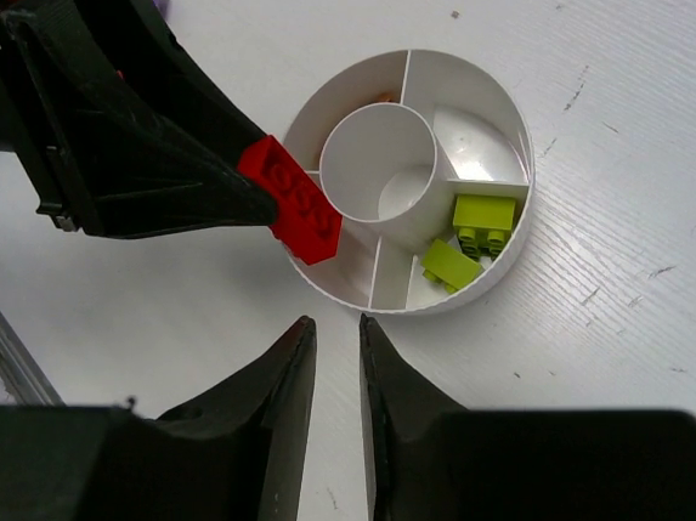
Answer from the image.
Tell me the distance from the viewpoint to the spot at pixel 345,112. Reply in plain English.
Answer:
That's 308 millimeters.
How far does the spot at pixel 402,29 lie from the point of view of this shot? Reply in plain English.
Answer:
Roughly 376 millimeters from the viewpoint.
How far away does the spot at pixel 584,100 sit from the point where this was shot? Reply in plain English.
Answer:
That's 317 millimeters.
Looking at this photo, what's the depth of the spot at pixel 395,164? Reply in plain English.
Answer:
The camera is 311 millimeters from the spot at pixel 395,164.
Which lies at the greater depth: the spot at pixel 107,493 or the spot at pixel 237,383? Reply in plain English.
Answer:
Farther: the spot at pixel 237,383
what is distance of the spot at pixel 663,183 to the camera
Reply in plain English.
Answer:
The spot at pixel 663,183 sits about 292 millimeters away.
